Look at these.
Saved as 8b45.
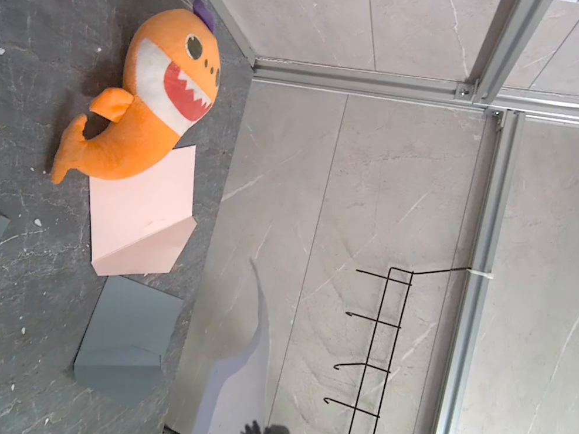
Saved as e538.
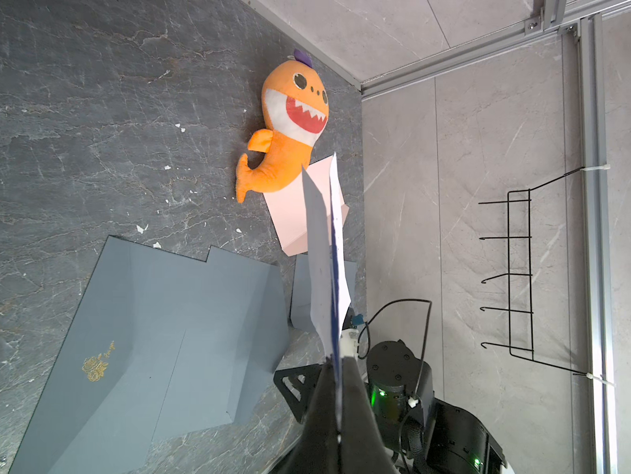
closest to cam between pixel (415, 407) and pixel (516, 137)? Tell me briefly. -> Between pixel (415, 407) and pixel (516, 137), the one that comes first in depth is pixel (415, 407).
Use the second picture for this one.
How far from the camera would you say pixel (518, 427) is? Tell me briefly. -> Relative to the camera, pixel (518, 427) sits at a depth of 57 centimetres.
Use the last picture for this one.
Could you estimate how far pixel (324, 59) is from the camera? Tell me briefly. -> The distance between the lens and pixel (324, 59) is 59 centimetres.
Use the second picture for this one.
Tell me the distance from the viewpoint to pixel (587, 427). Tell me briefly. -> The depth of pixel (587, 427) is 49 centimetres.
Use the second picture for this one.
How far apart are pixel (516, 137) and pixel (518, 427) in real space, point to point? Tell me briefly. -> A straight line from pixel (516, 137) to pixel (518, 427) would be 61 centimetres long.
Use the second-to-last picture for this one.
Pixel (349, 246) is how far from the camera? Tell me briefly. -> The camera sees pixel (349, 246) at a depth of 77 centimetres.
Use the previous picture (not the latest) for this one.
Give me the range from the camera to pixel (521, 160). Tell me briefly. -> The distance from the camera to pixel (521, 160) is 72 centimetres.
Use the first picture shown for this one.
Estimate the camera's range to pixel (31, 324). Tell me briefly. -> The estimated depth of pixel (31, 324) from the camera is 39 centimetres.
